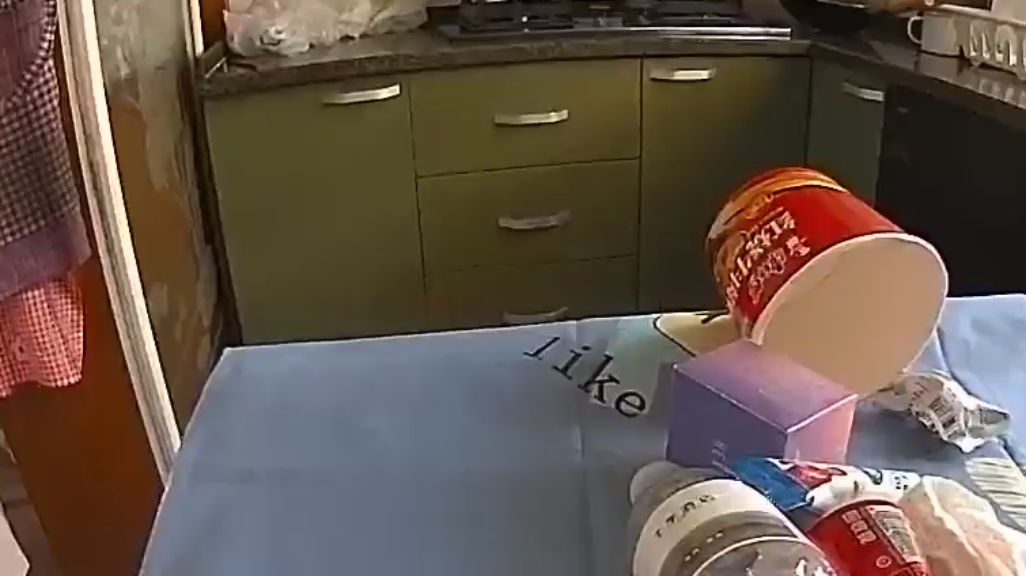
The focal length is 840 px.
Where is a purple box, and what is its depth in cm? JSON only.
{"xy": [734, 401], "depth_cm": 38.8}
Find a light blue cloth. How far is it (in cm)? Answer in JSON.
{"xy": [356, 493], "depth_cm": 45.3}
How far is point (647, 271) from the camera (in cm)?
183.2
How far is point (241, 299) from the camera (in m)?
1.653
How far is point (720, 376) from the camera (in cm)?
40.6
